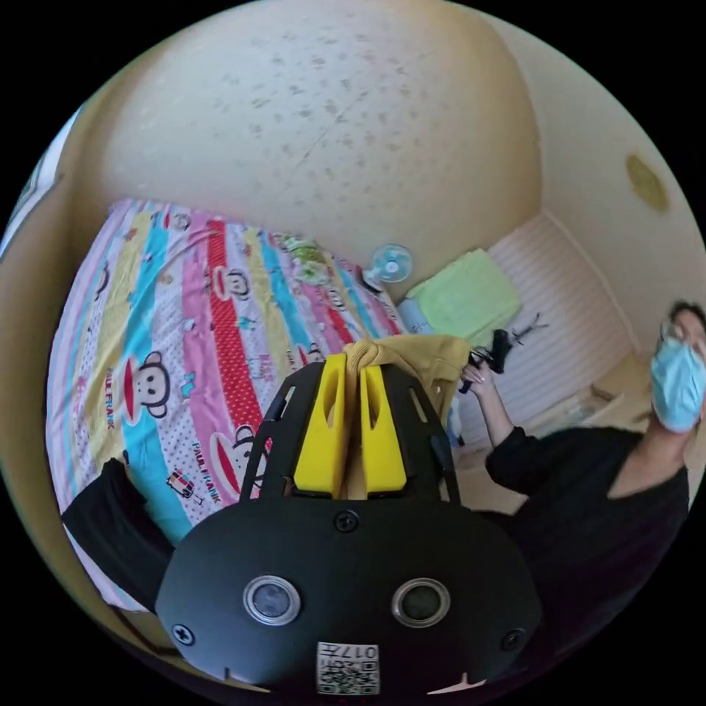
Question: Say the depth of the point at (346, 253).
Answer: 1.594 m

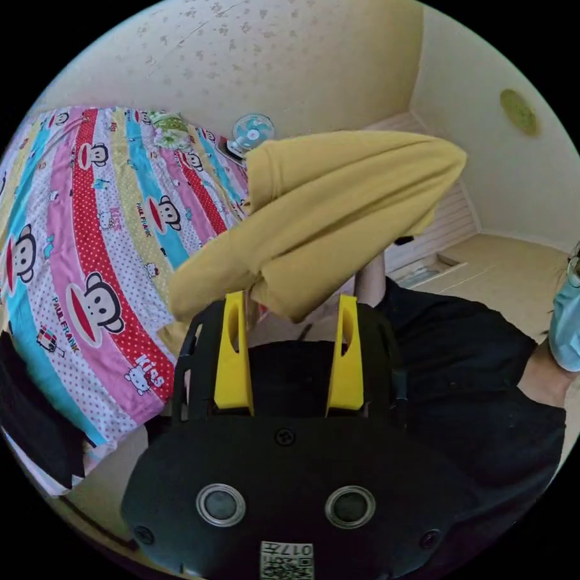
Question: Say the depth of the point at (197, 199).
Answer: 0.909 m

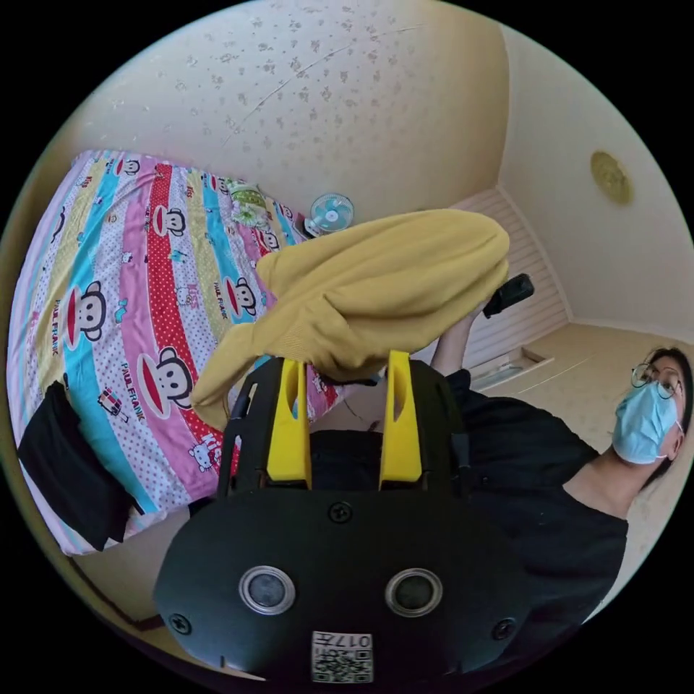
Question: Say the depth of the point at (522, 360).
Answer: 2.051 m

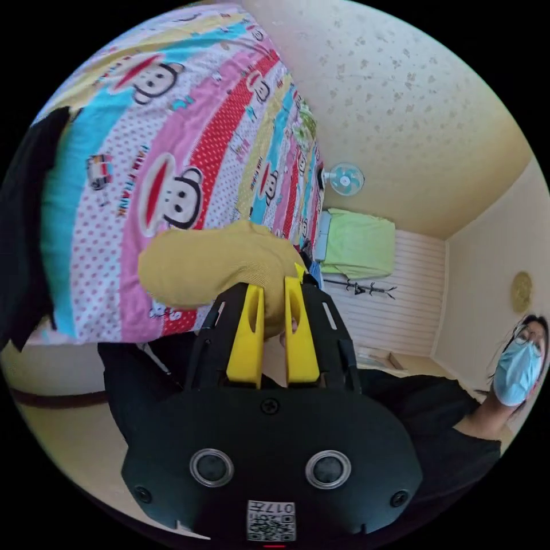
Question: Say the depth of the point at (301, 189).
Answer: 1.041 m

